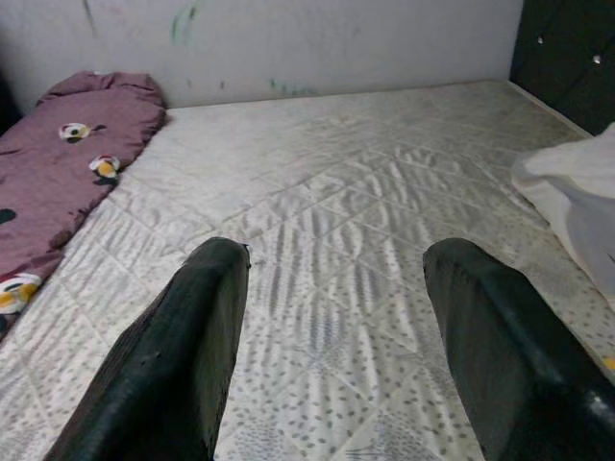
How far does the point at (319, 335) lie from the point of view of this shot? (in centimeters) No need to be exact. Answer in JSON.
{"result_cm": 56}
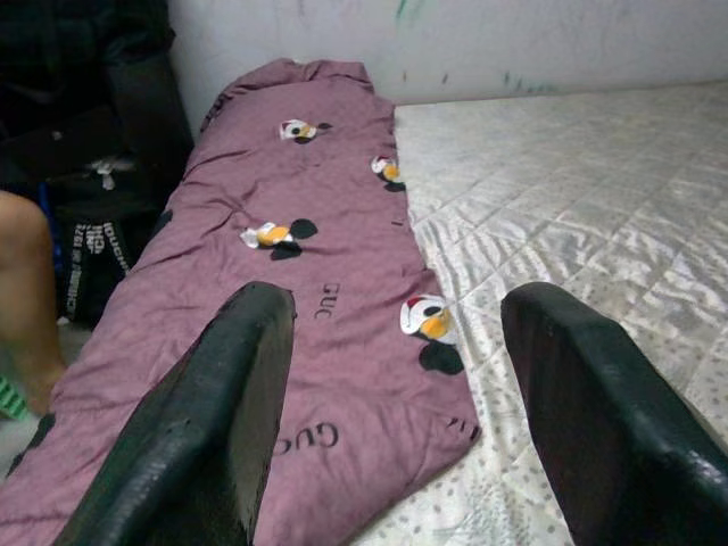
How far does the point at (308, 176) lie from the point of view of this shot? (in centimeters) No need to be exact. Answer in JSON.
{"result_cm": 95}
